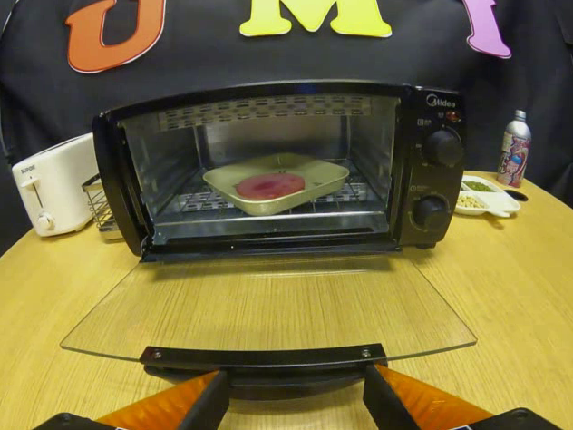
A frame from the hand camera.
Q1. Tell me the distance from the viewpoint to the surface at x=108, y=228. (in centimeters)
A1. 34.9 centimeters

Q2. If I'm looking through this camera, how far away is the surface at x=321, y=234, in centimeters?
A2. 26.9 centimeters

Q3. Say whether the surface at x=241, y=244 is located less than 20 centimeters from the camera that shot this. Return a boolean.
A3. false

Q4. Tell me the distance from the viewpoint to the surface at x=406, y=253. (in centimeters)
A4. 28.5 centimeters

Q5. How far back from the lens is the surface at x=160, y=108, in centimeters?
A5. 20.0 centimeters

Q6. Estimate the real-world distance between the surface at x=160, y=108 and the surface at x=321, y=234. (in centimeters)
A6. 19.0 centimeters

